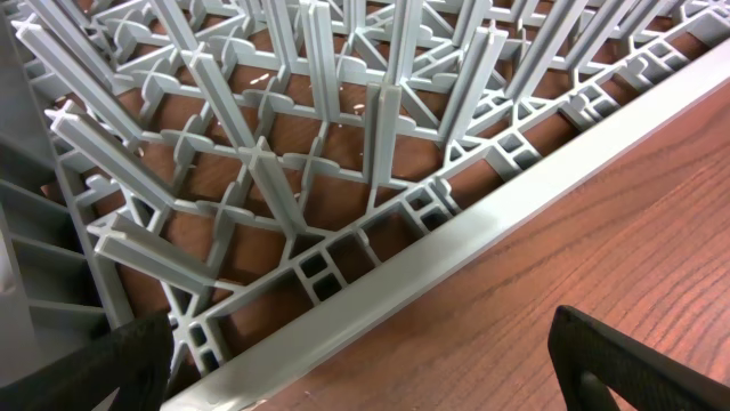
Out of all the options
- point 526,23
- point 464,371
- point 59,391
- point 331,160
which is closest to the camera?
point 59,391

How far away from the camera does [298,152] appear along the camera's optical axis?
0.751 ft

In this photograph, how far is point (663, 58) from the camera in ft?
0.783

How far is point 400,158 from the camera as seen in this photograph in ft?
0.741

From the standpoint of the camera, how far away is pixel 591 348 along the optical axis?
0.076 meters

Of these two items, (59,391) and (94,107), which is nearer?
(59,391)

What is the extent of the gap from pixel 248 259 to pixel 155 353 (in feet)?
0.394

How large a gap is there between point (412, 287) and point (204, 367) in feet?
0.341

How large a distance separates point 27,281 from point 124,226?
0.068 metres

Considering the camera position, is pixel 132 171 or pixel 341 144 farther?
pixel 341 144

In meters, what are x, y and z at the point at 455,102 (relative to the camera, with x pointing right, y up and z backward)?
(0.048, 0.052, -0.191)

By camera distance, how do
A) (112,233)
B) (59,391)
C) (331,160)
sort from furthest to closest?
1. (331,160)
2. (112,233)
3. (59,391)

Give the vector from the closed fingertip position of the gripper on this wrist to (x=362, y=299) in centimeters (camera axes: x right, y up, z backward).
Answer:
(0.0, -0.9, -7.3)

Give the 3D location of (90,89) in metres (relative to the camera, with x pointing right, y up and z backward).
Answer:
(-0.135, 0.057, -0.183)

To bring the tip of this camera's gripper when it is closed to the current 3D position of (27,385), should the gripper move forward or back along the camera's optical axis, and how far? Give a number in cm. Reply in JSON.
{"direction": "back", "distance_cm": 3.4}

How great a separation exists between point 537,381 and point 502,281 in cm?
5.1

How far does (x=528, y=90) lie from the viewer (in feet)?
0.737

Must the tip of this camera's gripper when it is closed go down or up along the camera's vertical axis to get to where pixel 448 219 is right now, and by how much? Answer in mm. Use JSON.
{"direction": "up", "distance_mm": 26}

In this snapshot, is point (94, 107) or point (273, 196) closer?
point (273, 196)

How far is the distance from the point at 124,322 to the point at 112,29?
202 millimetres

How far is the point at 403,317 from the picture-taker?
0.194m

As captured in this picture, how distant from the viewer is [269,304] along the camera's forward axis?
0.196 m

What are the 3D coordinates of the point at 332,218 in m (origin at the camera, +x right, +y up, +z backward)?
(-0.017, -0.008, -0.212)

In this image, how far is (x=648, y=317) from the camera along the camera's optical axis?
195mm

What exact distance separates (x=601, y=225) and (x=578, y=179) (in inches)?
1.69

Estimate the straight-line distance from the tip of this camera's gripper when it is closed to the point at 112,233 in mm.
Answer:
90

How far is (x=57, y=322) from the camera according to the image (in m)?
0.156
